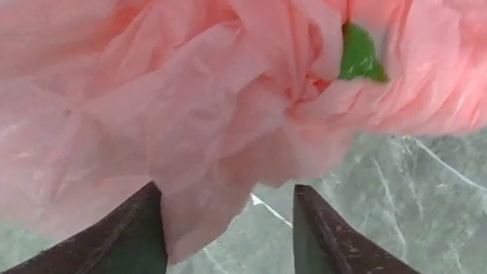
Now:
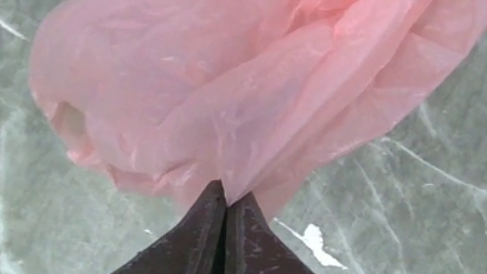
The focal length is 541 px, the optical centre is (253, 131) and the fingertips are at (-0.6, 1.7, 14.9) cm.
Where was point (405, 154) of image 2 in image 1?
[423, 153]
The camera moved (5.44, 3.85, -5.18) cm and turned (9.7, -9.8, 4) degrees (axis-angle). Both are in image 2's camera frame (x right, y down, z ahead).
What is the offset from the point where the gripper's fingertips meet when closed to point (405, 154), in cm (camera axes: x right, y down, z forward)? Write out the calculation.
In image 1: (423, 153)
Lens distortion: small
Without the rotation = (423, 153) rotated by (-9.7, 9.8, -4) degrees = (541, 235)
Parallax in x = 541 - 405 = 136 px
Pixels from centre = 541 - 253 = 288 px
Depth = (focal length * move right - pixels from centre * move ahead) / parallax = (541 * 5.44 - 288 * (-5.18)) / 136 = (2943.04 - (-1491.84)) / 136 = 4434.88 / 136 = 32.6 cm
Right of the camera = (x - centre x) * depth / focal length = (405 - 253) * 32.6 / 541 = 9.2 cm
Down from the camera = (y - centre y) * depth / focal length = (154 - 131) * 32.6 / 541 = 1.4 cm
Offset = (right, down, depth) - fingertips = (9.2, 1.4, 32.6) - (-0.6, 1.7, 14.9) = (9.8, -0.3, 17.7) cm
Between the fingers? no
